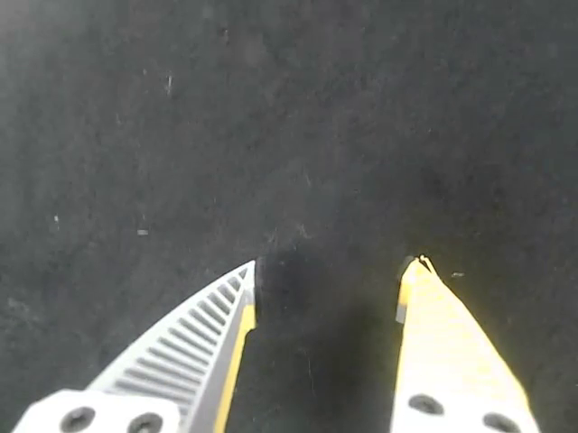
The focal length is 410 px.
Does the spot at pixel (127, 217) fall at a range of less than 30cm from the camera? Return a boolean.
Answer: true
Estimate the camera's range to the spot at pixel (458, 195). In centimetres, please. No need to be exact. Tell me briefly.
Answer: The z-distance from the camera to the spot at pixel (458, 195) is 15cm.
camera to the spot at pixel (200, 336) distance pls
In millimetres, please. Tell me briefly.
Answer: From the viewpoint of this photo, the spot at pixel (200, 336) is 94mm away.
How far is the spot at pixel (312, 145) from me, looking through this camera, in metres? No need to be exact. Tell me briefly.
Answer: The distance between the lens and the spot at pixel (312, 145) is 0.14m.
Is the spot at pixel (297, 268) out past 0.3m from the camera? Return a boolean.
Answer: false
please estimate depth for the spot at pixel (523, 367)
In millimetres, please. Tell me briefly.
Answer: The spot at pixel (523, 367) is at a depth of 159mm.
